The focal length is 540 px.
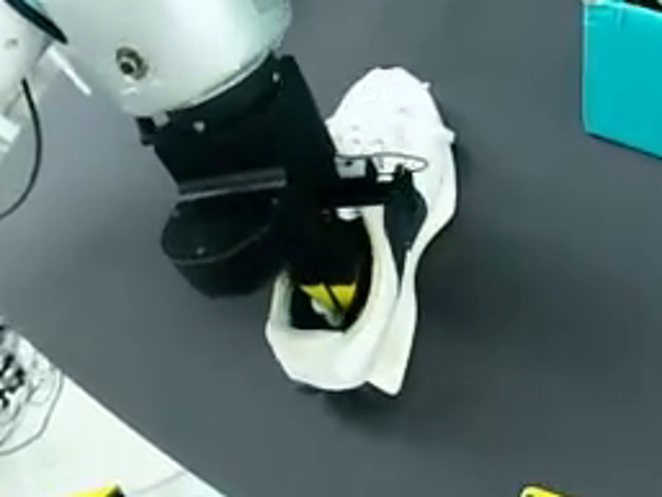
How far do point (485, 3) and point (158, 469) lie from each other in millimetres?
1302

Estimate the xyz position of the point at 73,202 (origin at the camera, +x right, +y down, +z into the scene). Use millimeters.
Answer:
(-331, -66, 649)

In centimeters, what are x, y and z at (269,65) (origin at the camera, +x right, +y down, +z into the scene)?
(-2.9, -8.8, 24.9)

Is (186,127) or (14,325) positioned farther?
(14,325)

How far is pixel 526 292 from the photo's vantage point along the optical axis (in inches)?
15.91

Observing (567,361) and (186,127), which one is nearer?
(186,127)

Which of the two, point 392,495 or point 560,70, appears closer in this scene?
point 392,495

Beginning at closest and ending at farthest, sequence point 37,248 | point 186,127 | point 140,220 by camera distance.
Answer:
point 186,127 → point 140,220 → point 37,248

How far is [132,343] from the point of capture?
0.52m

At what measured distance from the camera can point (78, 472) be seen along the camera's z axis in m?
1.40

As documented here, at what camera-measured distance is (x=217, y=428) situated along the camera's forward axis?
0.45 metres

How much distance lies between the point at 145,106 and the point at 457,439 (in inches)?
12.20

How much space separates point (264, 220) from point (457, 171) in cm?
26.6

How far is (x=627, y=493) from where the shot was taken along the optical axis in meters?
0.32

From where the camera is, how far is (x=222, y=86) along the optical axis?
0.23 metres

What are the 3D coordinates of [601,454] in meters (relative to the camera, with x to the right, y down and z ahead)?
(0.196, 0.143, 0.336)

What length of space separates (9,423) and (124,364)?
1.46m

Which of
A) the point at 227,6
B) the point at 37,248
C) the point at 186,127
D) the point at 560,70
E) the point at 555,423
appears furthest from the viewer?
the point at 37,248

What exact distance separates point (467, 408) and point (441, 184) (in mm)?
177

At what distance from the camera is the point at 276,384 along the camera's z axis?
0.45 metres

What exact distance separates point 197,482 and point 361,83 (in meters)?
1.03

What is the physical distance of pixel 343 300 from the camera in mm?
377

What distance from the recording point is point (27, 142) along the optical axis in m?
0.76
